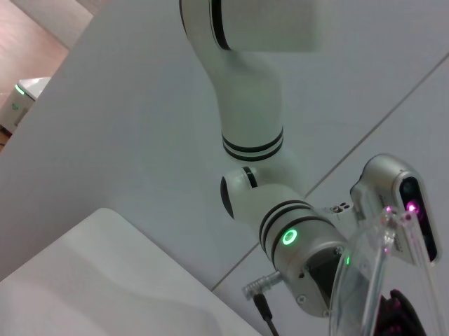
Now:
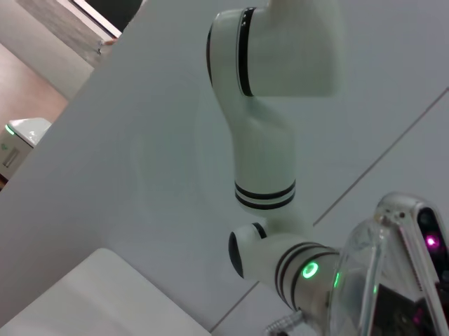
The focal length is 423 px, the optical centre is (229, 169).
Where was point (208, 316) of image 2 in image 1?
[209, 274]
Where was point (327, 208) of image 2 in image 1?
[330, 169]
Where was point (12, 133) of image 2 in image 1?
[23, 93]
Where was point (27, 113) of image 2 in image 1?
[37, 72]
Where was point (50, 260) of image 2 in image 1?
[53, 219]
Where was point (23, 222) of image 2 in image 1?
[24, 182]
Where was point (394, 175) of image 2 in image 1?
[400, 135]
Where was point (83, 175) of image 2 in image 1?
[81, 135]
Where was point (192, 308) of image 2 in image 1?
[193, 267]
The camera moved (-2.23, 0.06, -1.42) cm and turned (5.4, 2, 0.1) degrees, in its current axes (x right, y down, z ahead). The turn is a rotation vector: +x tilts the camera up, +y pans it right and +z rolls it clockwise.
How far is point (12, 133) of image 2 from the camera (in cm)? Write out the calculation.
Same point in image 1: (23, 93)
Lens distortion: small
With the camera's turn undone = (23, 93) rotated by (-5.4, -2, -0.1) degrees = (7, 133)
Shift in x = 7 - 12 = -5 px, too small to triangulate
Depth by eye: about 194.1 cm
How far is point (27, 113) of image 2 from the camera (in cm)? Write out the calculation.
Same point in image 1: (37, 72)
Lens distortion: small
With the camera's turn undone = (37, 72) rotated by (-5.4, -2, -0.1) degrees = (22, 112)
Shift in x = 22 - 27 = -5 px, too small to triangulate
Depth by eye: about 273.3 cm
